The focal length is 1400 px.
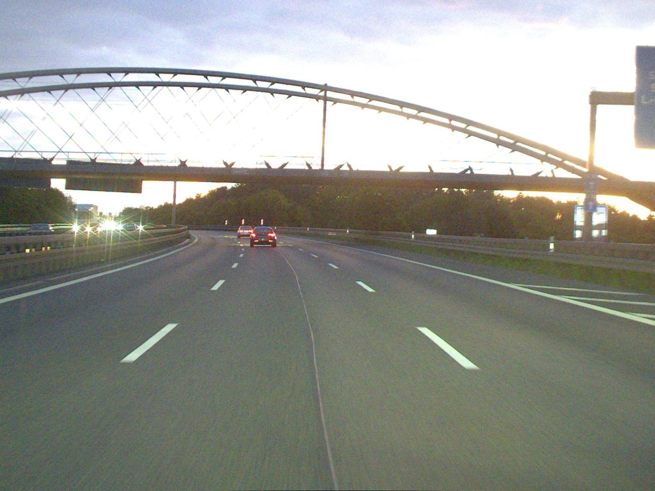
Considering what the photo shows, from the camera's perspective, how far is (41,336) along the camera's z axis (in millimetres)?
18630

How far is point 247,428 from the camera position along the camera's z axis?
34.6 feet

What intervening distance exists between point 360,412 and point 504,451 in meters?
2.07

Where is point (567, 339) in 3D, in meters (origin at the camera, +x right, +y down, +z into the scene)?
(3.24, 1.26, 18.95)

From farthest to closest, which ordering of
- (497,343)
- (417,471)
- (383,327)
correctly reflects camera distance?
(383,327) → (497,343) → (417,471)

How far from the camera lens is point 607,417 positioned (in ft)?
37.1

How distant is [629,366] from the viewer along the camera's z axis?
50.1ft

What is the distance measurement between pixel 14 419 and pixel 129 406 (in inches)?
45.3

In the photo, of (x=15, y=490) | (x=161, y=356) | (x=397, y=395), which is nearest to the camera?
(x=15, y=490)

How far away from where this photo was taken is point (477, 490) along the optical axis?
26.5 feet

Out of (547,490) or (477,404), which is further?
(477,404)

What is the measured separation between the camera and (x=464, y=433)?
10.4 metres

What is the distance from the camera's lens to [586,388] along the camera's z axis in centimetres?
1339

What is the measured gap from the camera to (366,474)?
866 centimetres

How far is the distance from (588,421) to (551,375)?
10.9ft

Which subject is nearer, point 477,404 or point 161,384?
point 477,404

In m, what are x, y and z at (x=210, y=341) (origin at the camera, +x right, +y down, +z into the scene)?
(-1.53, 1.25, 18.39)

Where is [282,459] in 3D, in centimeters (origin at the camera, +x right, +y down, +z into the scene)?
(-30, 139, 915)

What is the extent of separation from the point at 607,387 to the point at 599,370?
4.83 feet

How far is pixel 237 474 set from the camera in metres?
8.70

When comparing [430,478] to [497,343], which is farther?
[497,343]

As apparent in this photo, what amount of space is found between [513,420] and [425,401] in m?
1.26

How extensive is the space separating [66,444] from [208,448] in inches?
39.0
